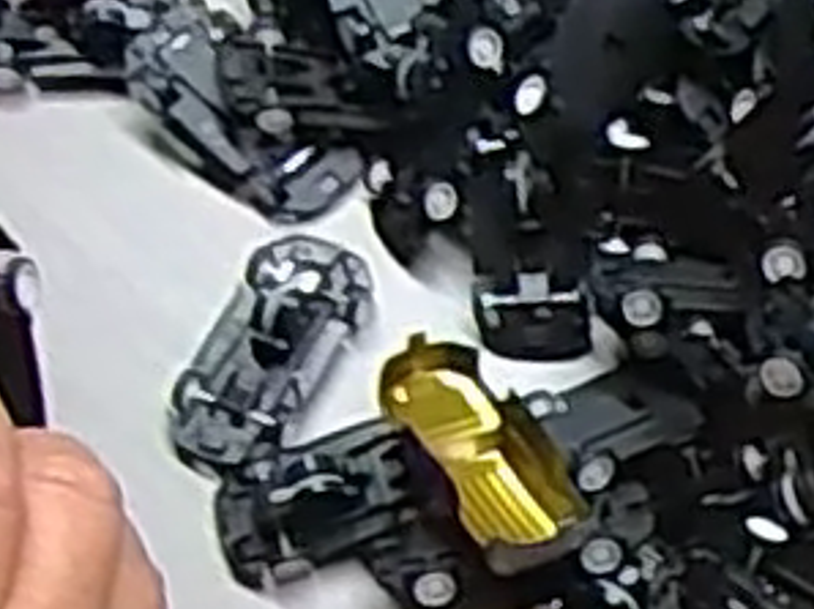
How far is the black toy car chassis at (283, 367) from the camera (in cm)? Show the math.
Edges: (338, 244), (200, 474)
True span: about 6.6 cm
Span in the image = sqrt((338 - 200)^2 + (474 - 244)^2) = 268 px
Focal length: about 1800 px
Distance from the camera = focal length * true span / span in the image = 1800 * 6.6 / 268 = 44.3 cm
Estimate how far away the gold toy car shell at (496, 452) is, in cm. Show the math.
Edges: (414, 337), (562, 553)
True span: about 6.1 cm
Span in the image = sqrt((562 - 414)^2 + (553 - 337)^2) = 262 px
Distance from the camera = focal length * true span / span in the image = 1800 * 6.1 / 262 = 41.9 cm
